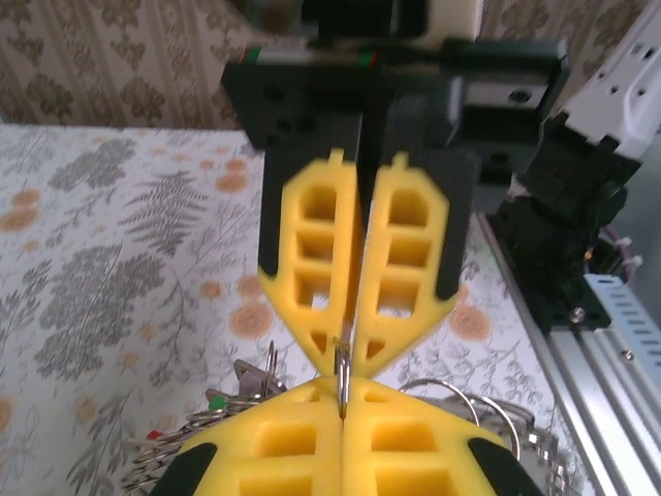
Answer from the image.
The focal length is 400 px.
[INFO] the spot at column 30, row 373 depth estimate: 12.6 inches
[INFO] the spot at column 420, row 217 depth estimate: 4.4 inches
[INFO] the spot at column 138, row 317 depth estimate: 14.3 inches
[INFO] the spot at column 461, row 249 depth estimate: 4.1 inches
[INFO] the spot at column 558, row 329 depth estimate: 14.7 inches
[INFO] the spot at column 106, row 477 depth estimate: 10.6 inches
